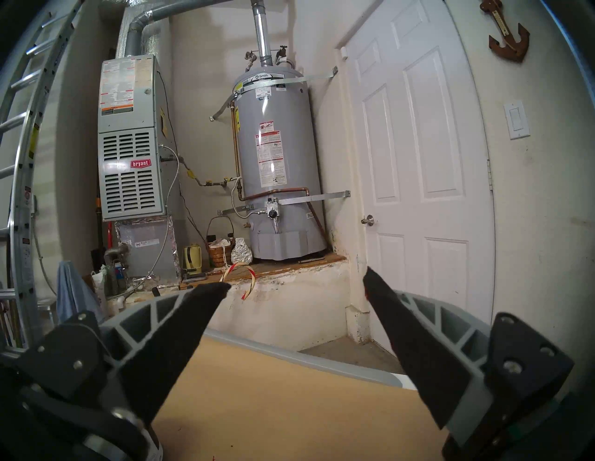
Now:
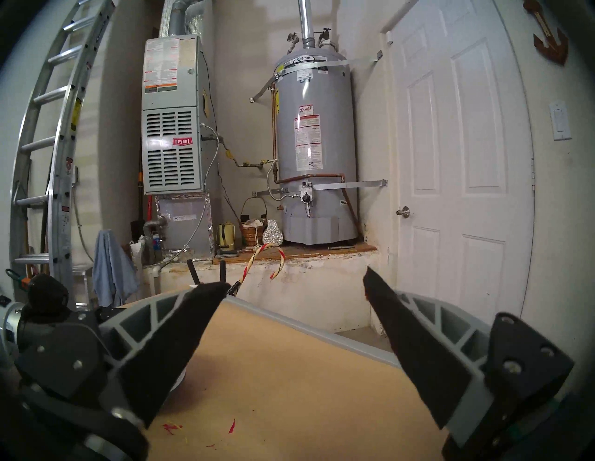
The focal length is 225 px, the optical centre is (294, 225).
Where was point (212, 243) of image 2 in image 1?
[178, 267]
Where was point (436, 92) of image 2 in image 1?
[390, 104]
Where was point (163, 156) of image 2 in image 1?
[121, 180]
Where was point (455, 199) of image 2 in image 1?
[415, 205]
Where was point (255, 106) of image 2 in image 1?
[215, 124]
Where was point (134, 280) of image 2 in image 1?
[99, 313]
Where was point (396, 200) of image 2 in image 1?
[360, 209]
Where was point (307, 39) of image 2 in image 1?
[264, 57]
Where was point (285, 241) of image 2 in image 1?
[254, 258]
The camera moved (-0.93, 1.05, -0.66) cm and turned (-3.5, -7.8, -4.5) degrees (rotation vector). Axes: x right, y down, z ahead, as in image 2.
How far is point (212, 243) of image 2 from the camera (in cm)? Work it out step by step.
Same point in image 1: (178, 267)
Lens distortion: small
Corrected for the turn = (178, 267) rotated by (3.5, 7.8, 4.5) degrees = (213, 243)
Disparity in x = 213 - 212 = 1 px, too small to triangulate
Depth by eye ≈ 152.3 cm
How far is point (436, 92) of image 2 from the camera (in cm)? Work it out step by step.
Same point in image 1: (390, 104)
Lens distortion: too large to triangulate
Depth by eye ≈ 98.3 cm
